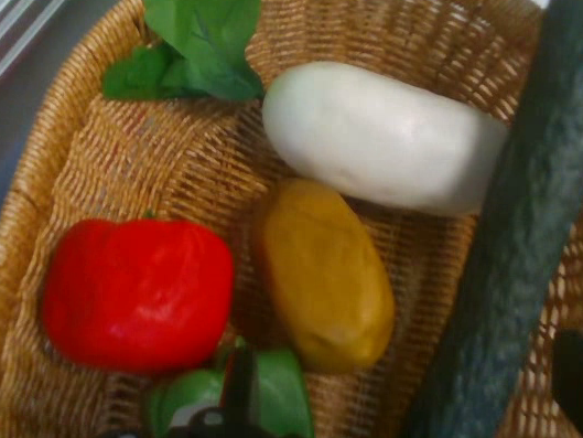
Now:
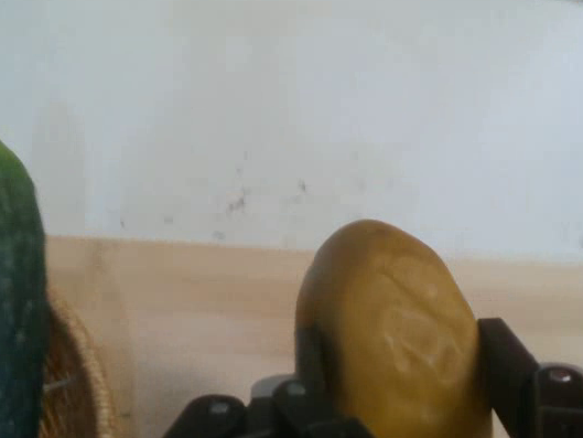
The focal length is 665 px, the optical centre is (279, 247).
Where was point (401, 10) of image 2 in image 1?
out of view
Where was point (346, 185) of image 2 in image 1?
out of view
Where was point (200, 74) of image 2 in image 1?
out of view
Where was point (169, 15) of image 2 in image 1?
out of view
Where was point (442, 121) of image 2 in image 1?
out of view
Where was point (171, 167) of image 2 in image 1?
out of view
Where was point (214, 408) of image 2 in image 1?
on the gripper
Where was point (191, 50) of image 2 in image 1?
out of view
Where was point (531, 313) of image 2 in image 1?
out of view
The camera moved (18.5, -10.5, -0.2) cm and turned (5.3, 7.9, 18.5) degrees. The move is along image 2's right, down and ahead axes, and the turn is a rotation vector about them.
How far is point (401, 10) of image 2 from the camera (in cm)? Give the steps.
Same point in image 1: out of view, so can't triangulate
Estimated depth ≈ 49.9 cm
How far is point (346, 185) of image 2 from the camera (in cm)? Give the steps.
Same point in image 1: out of view, so can't triangulate
Estimated depth ≈ 44.0 cm
